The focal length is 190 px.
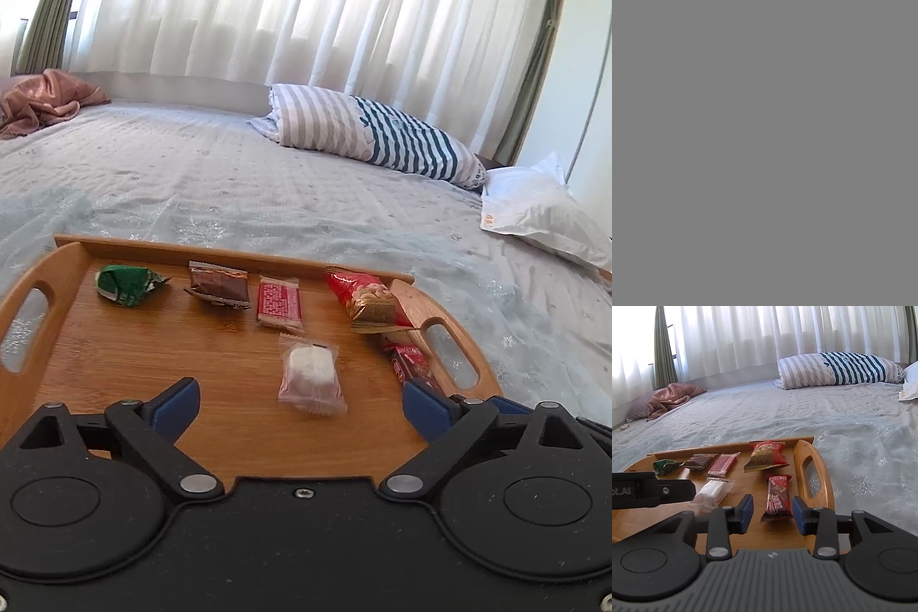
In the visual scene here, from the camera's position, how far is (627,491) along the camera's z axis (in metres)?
0.095

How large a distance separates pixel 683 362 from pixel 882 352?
5.879 feet

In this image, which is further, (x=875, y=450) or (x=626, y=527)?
(x=875, y=450)

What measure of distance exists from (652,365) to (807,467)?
1.712 metres

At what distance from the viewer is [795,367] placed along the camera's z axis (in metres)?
0.994

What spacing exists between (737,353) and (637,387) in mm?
885

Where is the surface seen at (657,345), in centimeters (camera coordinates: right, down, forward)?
(-97.1, -99.0, 120.6)

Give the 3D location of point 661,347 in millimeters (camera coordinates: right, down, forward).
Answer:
(-937, -976, 1240)

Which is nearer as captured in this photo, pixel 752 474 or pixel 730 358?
pixel 752 474

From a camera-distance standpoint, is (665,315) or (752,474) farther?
(665,315)

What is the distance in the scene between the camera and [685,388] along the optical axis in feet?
4.319

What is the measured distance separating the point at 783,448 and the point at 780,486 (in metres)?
0.116

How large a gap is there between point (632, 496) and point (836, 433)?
14.44 inches

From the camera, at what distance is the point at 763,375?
1.469 m

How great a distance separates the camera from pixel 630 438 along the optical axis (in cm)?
64.3

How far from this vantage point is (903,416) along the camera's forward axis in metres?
0.432

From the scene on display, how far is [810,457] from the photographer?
26.7cm

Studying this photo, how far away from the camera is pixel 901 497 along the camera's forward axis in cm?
18.4

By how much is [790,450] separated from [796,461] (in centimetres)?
4.4

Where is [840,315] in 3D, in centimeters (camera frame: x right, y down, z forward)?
(60.3, -117.3, 109.0)

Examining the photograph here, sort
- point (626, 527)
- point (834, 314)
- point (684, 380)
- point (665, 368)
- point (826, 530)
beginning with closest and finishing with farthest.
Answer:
1. point (826, 530)
2. point (626, 527)
3. point (834, 314)
4. point (665, 368)
5. point (684, 380)

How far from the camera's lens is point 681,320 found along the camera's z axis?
1.223 metres

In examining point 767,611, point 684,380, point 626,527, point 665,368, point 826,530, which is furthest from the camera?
point 684,380
